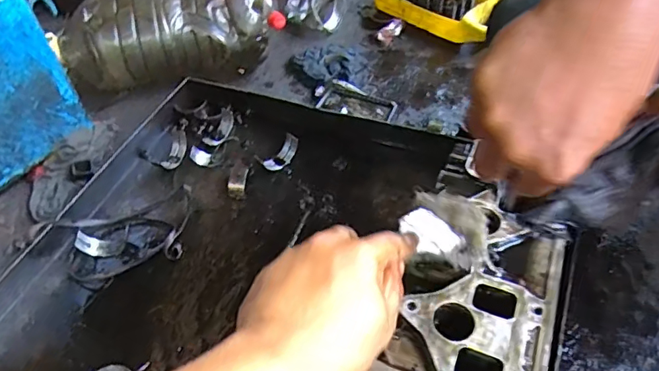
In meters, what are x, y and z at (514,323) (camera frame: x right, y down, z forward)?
(0.136, 0.102, 0.378)

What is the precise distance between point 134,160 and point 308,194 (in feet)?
0.99

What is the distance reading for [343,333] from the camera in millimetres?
286

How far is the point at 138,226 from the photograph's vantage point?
77.0 cm

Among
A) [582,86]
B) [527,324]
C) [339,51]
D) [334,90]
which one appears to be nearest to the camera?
[582,86]

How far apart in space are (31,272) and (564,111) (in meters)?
0.72

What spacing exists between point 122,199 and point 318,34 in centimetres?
51.5

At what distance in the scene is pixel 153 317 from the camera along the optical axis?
700mm

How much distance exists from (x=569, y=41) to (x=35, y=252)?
71.6 cm

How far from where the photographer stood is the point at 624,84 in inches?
9.89

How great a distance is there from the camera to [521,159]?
256 millimetres

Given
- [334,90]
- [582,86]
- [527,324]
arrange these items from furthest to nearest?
[334,90]
[527,324]
[582,86]

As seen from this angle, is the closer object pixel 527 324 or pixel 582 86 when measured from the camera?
pixel 582 86

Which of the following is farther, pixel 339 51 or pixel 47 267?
pixel 339 51

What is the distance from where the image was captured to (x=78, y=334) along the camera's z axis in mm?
683

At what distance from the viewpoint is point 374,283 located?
308mm

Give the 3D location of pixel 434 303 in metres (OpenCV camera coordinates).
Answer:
(0.081, 0.091, 0.393)

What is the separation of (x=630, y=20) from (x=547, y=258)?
0.738 ft

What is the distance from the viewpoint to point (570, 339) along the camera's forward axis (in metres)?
0.63

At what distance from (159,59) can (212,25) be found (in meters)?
0.11

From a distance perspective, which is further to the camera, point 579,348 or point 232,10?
point 232,10

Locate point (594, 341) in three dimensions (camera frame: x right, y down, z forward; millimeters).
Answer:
(321, 189, 622)

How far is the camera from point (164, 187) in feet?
2.72
